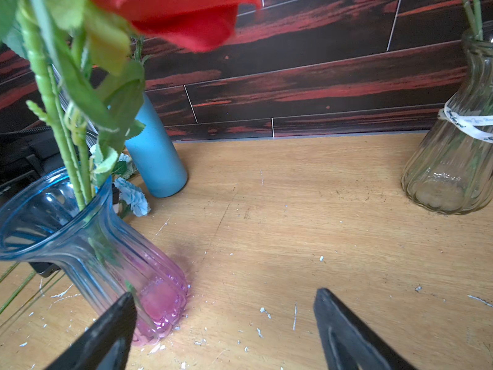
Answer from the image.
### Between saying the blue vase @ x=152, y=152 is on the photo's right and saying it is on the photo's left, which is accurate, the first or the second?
the second

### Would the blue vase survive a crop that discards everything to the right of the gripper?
yes

